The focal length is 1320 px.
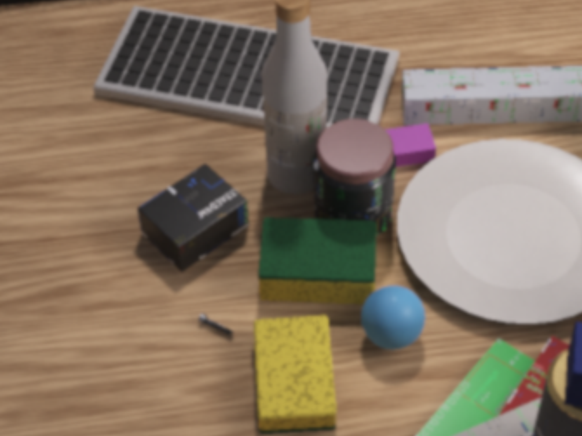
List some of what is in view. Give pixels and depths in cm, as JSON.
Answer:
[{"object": "box", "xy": [193, 218], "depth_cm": 123.4}, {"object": "sponge", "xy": [317, 261], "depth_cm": 120.0}]

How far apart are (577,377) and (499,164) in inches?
16.08

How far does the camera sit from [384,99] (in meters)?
1.37

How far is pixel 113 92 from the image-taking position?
4.536 feet

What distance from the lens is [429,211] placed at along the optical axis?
1273 millimetres

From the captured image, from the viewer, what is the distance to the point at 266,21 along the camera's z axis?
57.47 inches

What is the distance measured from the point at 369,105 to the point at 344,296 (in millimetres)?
240

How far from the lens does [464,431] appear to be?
1.09m

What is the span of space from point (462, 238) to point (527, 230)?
63 mm

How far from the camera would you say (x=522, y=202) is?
1.29 meters

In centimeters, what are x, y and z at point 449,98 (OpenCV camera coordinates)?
(15.9, -12.1, 132.8)

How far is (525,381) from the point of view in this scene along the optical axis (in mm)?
1138

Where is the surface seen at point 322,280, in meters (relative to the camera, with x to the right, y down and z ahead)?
(0.028, 0.056, 1.190)

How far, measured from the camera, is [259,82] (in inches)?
54.21
